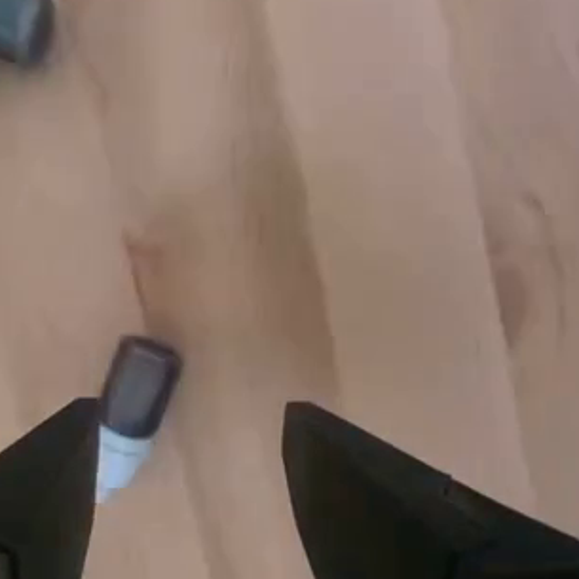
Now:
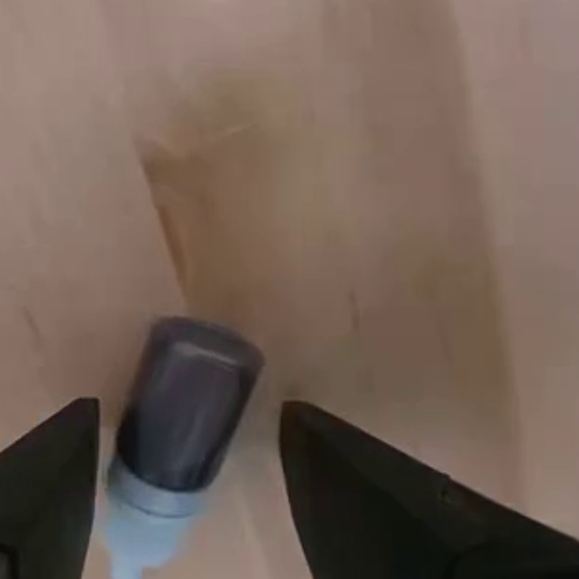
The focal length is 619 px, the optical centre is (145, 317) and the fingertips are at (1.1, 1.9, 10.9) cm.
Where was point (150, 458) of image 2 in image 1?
[114, 414]
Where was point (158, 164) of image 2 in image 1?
[134, 247]
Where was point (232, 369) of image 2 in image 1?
[162, 363]
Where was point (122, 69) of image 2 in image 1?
[117, 187]
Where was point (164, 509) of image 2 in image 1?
[124, 449]
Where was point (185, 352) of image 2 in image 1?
[137, 354]
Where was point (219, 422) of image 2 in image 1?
[154, 394]
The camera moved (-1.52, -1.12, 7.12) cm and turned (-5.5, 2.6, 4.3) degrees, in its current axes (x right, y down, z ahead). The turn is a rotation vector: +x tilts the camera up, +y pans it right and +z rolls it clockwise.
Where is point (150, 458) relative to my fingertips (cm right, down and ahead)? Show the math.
In image 1: (114, 414)
Lens distortion: small
Without the rotation = (114, 414) rotated by (5.5, -2.6, -4.3) degrees = (91, 357)
Shift in y = 357 - 458 = -101 px
Pixels from centre = 357 - 317 = 40 px
Depth = (focal length * move down - pixels from centre * move ahead) / shift = (619 * (-1.12) - 40 * 7.12) / (-101) = (-693.28 - 284.8) / (-101) = -978.08 / (-101) = 9.7 cm
Right of the camera = (x - centre x) * depth / focal length = (150 - 145) * 9.7 / 619 = 0.1 cm
Down from the camera = (y - centre y) * depth / focal length = (458 - 317) * 9.7 / 619 = 2.2 cm
Offset = (right, down, depth) - fingertips = (0.1, 2.2, 9.7) - (1.1, 1.9, 10.9) = (-1.0, 0.3, -1.2) cm
Between the fingers? yes
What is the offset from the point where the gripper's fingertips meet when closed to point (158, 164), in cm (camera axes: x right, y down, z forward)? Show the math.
In image 1: (134, 247)
Lens distortion: small
Without the rotation = (134, 247) rotated by (5.5, -2.6, -4.3) degrees = (98, 188)
Shift in x = 98 - 158 = -60 px
Pixels from centre = 98 - 145 = -47 px
Depth = (focal length * move right - pixels from centre * move ahead) / shift = (619 * (-1.52) - (-47) * 7.12) / (-60) = (-940.88 - (-334.64)) / (-60) = -606.24 / (-60) = 10.1 cm
Right of the camera = (x - centre x) * depth / focal length = (158 - 145) * 10.1 / 619 = 0.2 cm
Down from the camera = (y - centre y) * depth / focal length = (164 - 317) * 10.1 / 619 = -2.5 cm
Offset = (right, down, depth) - fingertips = (0.2, -2.5, 10.1) - (1.1, 1.9, 10.9) = (-0.9, -4.4, -0.8) cm
Between the fingers? no
